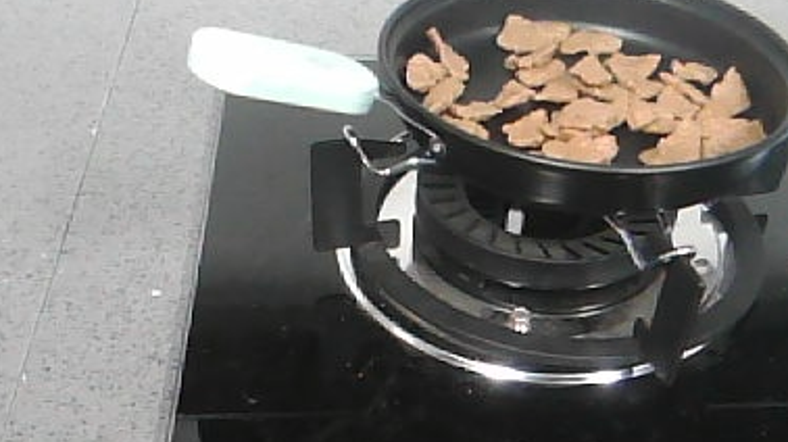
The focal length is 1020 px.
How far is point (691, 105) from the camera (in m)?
0.408
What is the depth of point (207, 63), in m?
0.319
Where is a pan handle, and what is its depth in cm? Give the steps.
Pixel: (282, 69)
Opposite edges: (189, 55), (375, 90)
Apparent size = sqrt((375 - 189)**2 + (90 - 55)**2) = 189 px
Actual size ~ 6.2 cm
Depth = focal length * actual size / apparent size = 1020 * 6.2 / 189 = 33.5 cm
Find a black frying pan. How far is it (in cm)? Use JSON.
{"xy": [591, 80], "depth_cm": 41.0}
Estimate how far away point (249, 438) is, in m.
0.366
